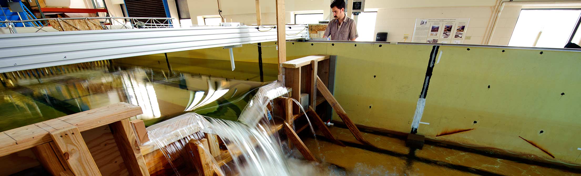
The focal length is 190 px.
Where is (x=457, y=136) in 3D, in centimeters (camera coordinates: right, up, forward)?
(223, -65, 257)

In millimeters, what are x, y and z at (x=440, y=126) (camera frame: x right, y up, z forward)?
(2005, -515, 2574)

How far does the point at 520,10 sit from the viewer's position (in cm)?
343

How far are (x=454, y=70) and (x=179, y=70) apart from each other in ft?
15.0

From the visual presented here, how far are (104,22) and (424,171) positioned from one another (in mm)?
6006

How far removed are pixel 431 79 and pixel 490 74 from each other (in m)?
0.54

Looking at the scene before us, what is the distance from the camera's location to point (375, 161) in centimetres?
231

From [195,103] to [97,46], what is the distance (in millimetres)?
1113

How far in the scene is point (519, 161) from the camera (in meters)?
2.33

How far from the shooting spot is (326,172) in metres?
2.15

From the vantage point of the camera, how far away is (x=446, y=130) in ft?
8.43

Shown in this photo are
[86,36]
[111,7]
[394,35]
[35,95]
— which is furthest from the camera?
[111,7]

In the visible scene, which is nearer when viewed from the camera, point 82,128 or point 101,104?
point 82,128

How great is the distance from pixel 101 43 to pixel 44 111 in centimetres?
190

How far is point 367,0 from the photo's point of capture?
4219 millimetres

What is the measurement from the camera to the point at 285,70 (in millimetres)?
2285

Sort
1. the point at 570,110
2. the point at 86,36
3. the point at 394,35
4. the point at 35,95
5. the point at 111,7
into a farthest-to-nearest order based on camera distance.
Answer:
the point at 111,7 → the point at 394,35 → the point at 35,95 → the point at 570,110 → the point at 86,36

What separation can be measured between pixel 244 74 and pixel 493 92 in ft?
10.6

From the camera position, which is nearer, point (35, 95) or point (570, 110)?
point (570, 110)

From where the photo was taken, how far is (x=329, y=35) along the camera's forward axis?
3.29 m

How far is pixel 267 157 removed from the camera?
1850mm

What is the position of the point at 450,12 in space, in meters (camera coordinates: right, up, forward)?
(3.11, 1.47, 3.75)

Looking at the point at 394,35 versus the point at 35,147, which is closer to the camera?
the point at 35,147
